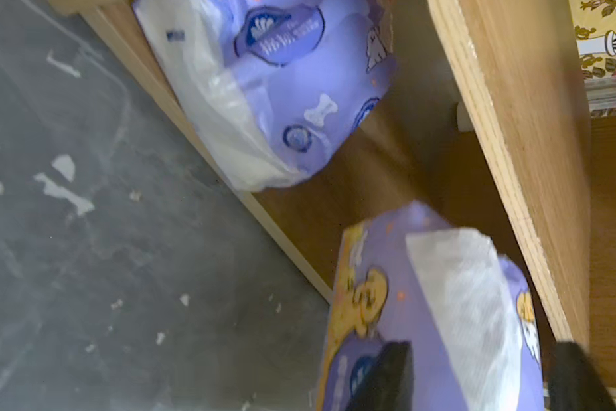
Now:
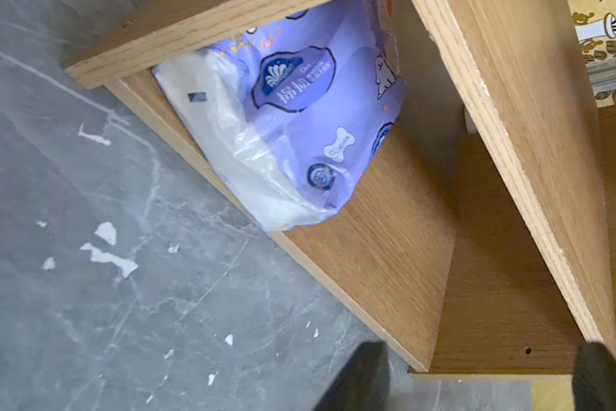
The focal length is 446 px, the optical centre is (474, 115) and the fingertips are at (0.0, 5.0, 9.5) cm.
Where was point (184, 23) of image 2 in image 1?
out of view
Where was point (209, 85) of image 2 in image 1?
[189, 24]
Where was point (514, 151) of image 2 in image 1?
[498, 123]
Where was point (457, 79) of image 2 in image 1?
[446, 37]
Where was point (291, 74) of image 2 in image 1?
[277, 27]
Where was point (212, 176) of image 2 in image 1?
[183, 124]
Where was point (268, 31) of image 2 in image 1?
out of view
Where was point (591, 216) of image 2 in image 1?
[574, 216]
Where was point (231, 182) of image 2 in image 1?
[202, 131]
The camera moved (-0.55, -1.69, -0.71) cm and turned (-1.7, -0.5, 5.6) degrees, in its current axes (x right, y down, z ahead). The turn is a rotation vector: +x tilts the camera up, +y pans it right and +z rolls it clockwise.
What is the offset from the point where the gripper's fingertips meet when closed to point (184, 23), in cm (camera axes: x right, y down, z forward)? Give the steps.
In image 1: out of view, so can't triangulate
Estimated depth ≈ 16.3 cm
Right of the camera ≈ -10.6 cm
Down from the camera ≈ -3.1 cm
Offset = (right, down, depth) - fingertips = (-10.6, -3.1, 16.3) - (0.0, 5.0, 9.5) = (-10.6, -8.1, 6.8) cm
Between the fingers? no
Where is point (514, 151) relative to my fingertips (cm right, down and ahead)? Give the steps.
In image 1: (498, 123)
Lens distortion: small
With the camera's turn undone = (498, 123) rotated by (1.7, 0.5, -5.6) degrees = (502, 107)
Parallax in y = 107 - 151 = -44 px
Pixels from centre = 107 - 115 = -8 px
Depth = (focal length * move down - pixels from centre * move ahead) / parallax = (446 * (-1.69) - (-8) * (-0.71)) / (-44) = (-753.74 - 5.68) / (-44) = -759.42 / (-44) = 17.3 cm
Right of the camera = (x - centre x) * depth / focal length = (514 - 474) * 17.3 / 446 = 1.6 cm
Down from the camera = (y - centre y) * depth / focal length = (151 - 115) * 17.3 / 446 = 1.4 cm
Offset = (right, down, depth) - fingertips = (1.6, 1.4, 17.3) - (0.0, 5.0, 9.5) = (1.6, -3.6, 7.8) cm
Between the fingers? no
